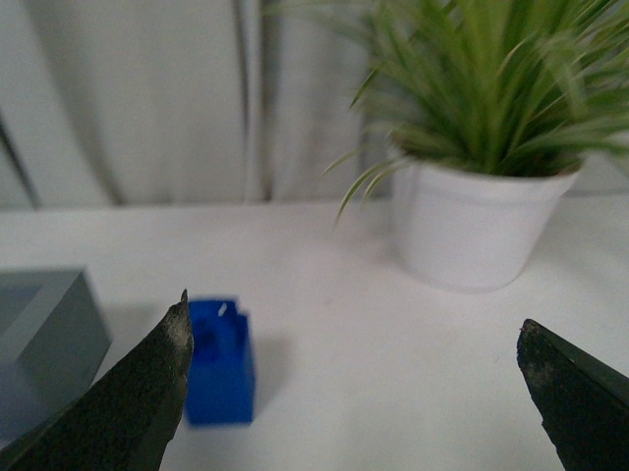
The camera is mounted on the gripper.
Which edge of the photo, left or right, is the round white pot at pixel (455, 226) farther from?
[a] right
[b] left
b

If the camera were level and pointing due north, would the green plant be toward the east or west?
[a] west
[b] east
b

To push the green plant off the farther of the photo's left and right edges, which side of it do I poke, left or right?
[a] right
[b] left
a

